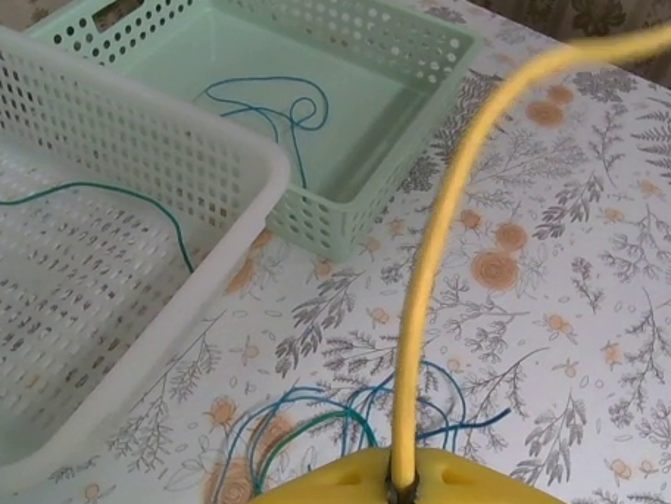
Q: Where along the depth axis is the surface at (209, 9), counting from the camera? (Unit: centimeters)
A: 66.5
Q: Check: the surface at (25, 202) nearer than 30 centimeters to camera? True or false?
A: false
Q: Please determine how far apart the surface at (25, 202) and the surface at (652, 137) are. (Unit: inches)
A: 23.4
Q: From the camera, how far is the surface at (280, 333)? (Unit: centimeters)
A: 43.3
